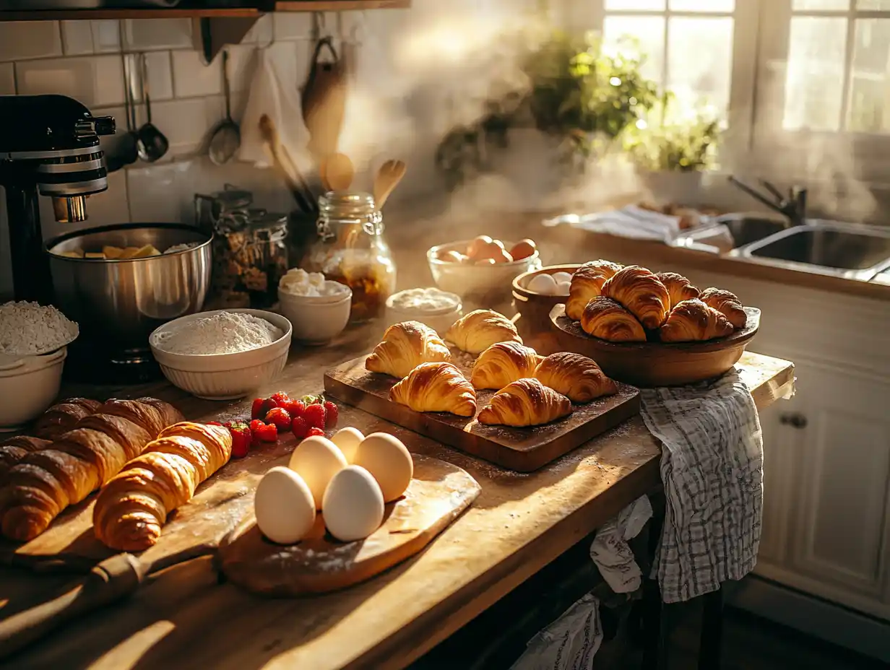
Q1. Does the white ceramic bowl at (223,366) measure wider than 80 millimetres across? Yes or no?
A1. Yes

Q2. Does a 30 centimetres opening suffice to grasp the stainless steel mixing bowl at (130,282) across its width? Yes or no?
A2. Yes

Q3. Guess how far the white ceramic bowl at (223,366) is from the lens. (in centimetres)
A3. ~186.7 centimetres

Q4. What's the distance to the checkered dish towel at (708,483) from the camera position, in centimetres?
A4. ~183.0 centimetres

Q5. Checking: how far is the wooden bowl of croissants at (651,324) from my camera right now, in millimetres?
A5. ~1921 millimetres

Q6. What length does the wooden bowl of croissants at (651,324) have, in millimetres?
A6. ~261 millimetres

